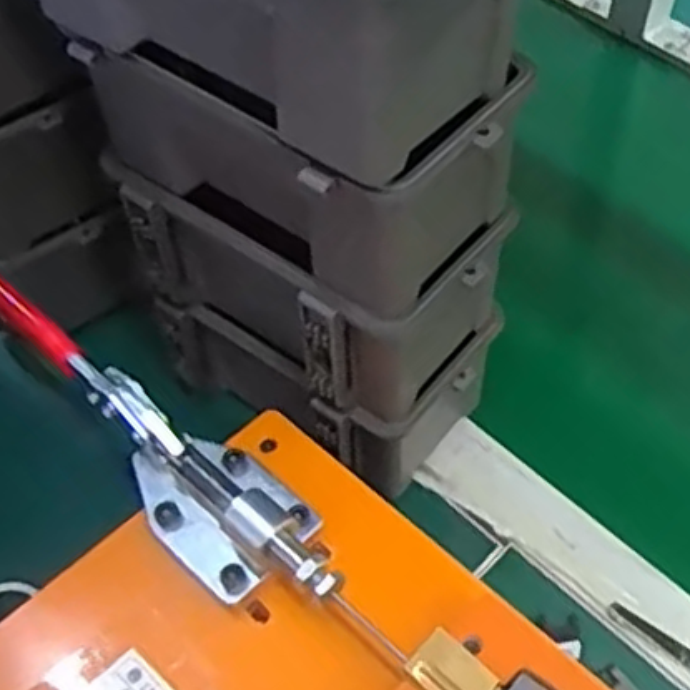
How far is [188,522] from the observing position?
40.1 centimetres

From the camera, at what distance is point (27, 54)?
0.47 meters

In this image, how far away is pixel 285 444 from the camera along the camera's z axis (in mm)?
437

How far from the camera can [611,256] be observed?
0.98 meters

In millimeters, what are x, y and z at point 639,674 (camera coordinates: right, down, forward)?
(141, 157, 436)

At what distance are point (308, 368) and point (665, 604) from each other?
0.22 metres

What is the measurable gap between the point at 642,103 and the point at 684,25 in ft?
0.28

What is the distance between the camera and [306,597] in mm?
363

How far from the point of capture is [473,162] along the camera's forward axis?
360 millimetres

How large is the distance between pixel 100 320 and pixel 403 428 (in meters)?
0.22

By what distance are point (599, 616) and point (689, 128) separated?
598mm

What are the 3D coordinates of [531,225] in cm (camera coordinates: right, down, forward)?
(18.1, -11.6, 88.1)

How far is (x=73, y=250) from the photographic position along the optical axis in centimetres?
52.3

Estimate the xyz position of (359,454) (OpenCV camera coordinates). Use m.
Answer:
(0.009, 0.053, 0.466)

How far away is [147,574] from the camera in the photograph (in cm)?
39.4

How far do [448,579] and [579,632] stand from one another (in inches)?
4.32

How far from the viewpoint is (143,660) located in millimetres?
377
